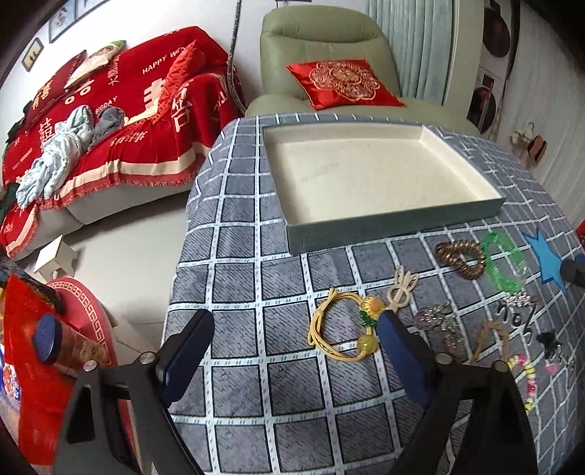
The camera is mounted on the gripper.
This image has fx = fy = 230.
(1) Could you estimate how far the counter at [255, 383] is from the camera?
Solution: 12.8cm
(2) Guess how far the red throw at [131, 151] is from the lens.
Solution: 67.3cm
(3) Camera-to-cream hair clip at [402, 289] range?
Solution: 16.1cm
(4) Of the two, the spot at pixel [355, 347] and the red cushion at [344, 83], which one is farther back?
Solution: The red cushion at [344, 83]
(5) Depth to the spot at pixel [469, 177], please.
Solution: 25.1cm
